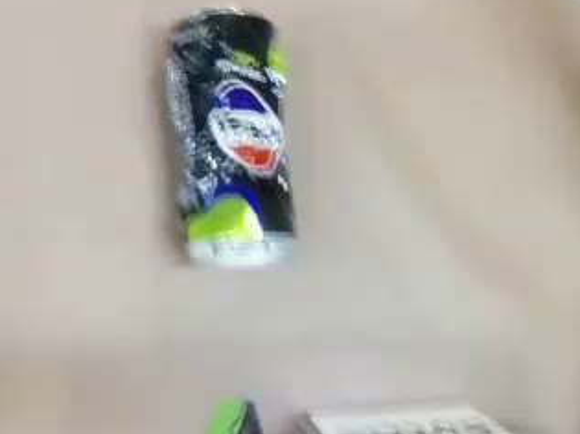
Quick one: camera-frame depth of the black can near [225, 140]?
32.7 cm.

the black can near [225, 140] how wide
6.1 cm.

